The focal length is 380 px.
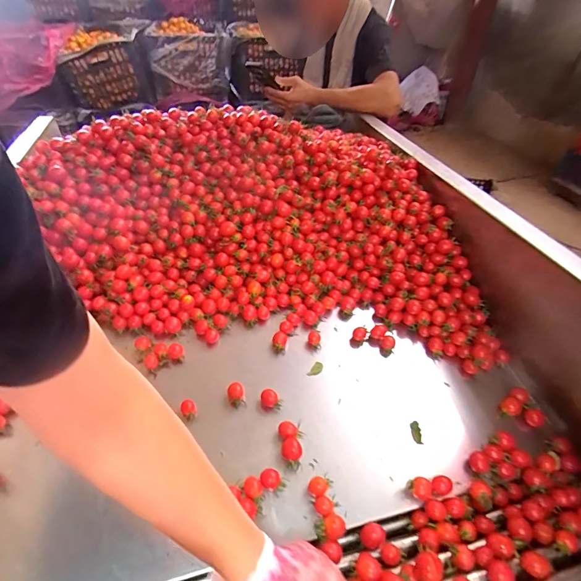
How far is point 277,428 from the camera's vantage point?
58.9 cm

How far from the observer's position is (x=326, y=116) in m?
1.100

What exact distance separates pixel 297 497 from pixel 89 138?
790 millimetres

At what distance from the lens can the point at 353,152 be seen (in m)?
0.880

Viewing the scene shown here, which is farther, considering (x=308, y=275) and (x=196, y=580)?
(x=308, y=275)

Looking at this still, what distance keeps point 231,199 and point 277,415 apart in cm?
44.5

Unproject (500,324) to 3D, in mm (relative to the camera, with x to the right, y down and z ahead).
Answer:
(380, 61, 683)

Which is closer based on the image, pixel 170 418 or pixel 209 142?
pixel 170 418

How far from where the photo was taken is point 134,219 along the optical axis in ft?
2.495

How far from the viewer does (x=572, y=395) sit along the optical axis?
577mm

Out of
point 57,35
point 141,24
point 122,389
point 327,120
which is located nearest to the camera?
point 122,389

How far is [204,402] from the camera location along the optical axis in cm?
62.4

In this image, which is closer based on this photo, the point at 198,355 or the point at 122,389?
the point at 122,389

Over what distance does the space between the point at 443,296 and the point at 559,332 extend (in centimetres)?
18.9

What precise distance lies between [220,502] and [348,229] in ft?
1.928

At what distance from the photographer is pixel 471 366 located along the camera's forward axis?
66.4 cm

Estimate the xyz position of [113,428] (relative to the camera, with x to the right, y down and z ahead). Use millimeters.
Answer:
(-143, 112, 306)

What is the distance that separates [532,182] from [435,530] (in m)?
2.553

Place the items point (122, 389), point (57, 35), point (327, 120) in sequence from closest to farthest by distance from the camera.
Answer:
point (122, 389)
point (327, 120)
point (57, 35)

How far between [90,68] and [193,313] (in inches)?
59.57

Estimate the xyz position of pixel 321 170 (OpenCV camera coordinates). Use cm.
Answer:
(6.9, -26.4, 83.1)

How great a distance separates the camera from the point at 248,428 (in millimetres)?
599

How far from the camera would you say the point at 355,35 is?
1.216 m
